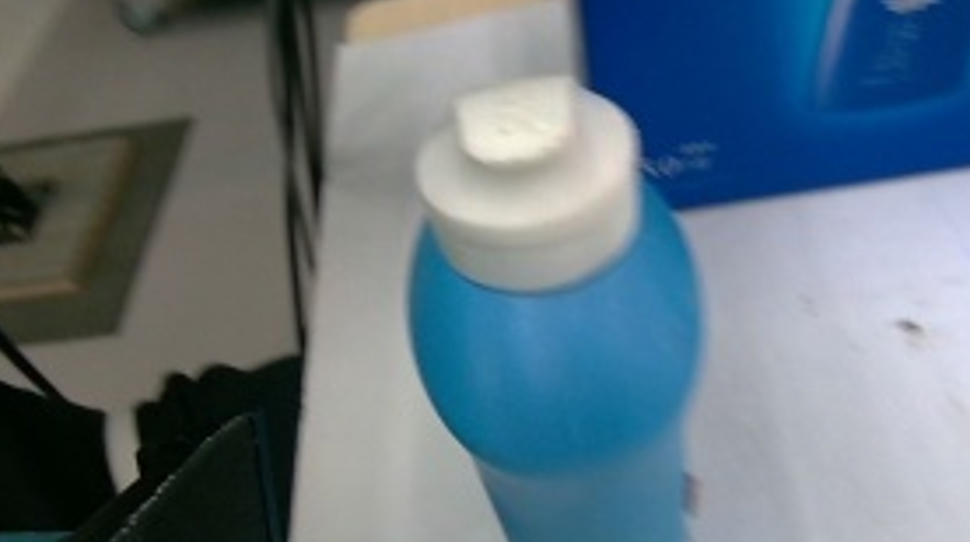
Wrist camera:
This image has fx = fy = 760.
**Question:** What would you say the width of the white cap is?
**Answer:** About 1.2 inches

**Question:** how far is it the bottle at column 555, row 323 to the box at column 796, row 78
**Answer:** About 9.8 inches

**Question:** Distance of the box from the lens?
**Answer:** About 12.2 inches

